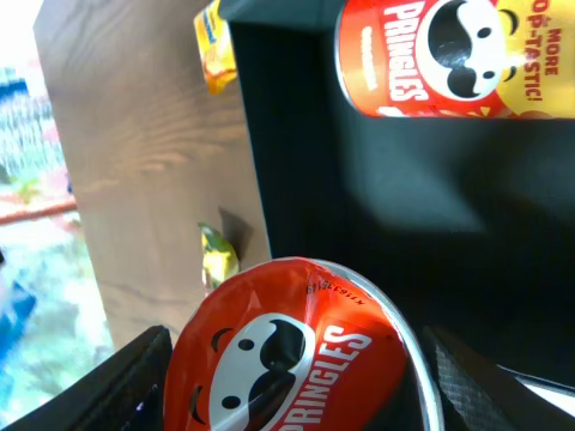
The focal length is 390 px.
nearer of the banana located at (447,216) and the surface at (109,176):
not in this picture
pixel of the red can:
(461,60)
